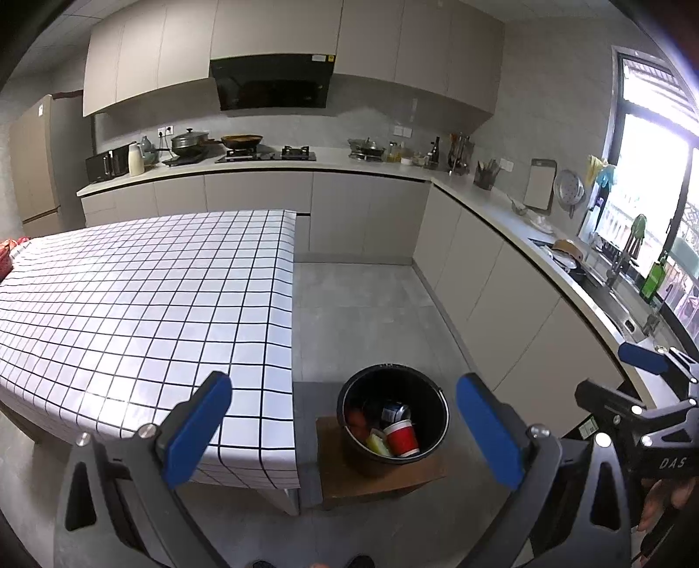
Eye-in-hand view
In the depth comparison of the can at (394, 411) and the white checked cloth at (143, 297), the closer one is the white checked cloth.
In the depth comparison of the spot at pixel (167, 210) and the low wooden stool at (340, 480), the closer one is the low wooden stool at (340, 480).
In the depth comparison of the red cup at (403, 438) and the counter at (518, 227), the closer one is the red cup.
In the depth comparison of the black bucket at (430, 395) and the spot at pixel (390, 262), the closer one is the black bucket at (430, 395).
